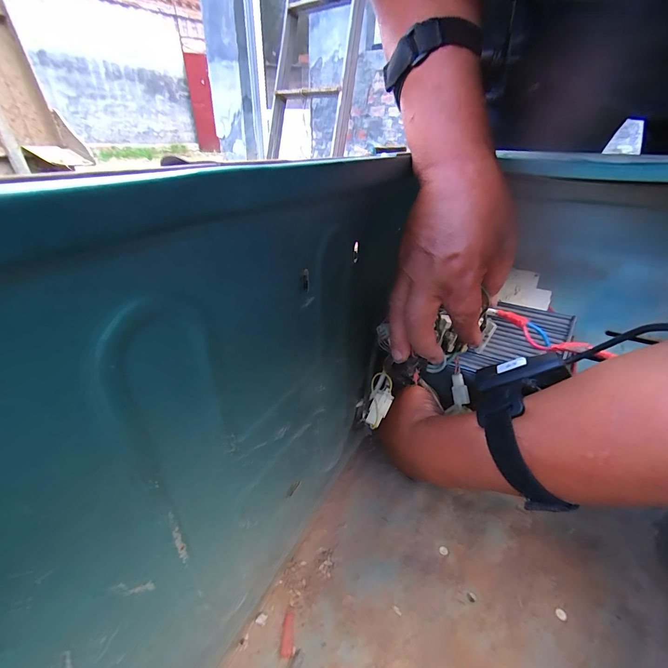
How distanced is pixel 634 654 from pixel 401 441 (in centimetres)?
25.0

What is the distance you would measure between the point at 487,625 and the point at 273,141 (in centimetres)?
237.4

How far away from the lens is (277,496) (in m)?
0.273

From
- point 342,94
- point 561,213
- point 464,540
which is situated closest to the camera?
point 464,540

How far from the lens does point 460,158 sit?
0.243 metres

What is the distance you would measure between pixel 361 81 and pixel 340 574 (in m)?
2.433

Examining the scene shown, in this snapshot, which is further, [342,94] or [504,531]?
[342,94]

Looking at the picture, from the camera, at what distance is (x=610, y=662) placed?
0.890ft

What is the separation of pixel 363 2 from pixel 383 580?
2357 mm

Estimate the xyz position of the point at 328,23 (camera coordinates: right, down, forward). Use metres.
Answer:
(-0.036, -1.898, 2.041)

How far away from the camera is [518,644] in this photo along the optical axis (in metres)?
0.280

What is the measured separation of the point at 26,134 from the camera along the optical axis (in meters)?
0.831

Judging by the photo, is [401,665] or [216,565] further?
[401,665]

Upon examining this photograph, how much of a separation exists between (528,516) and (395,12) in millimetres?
496

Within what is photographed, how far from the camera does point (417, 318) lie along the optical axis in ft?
0.874

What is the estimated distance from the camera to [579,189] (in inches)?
15.23

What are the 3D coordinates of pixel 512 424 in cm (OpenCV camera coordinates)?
(12.3, 6.2, 23.0)

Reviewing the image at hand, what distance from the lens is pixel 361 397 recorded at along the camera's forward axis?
389 millimetres

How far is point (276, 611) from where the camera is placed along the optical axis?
0.972 ft

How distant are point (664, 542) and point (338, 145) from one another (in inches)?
77.59

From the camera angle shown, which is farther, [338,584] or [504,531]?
[504,531]

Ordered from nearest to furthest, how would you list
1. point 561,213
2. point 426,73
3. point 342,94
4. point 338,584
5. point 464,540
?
point 426,73 < point 338,584 < point 464,540 < point 561,213 < point 342,94

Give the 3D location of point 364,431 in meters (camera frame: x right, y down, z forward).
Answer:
(0.034, 0.109, 0.373)
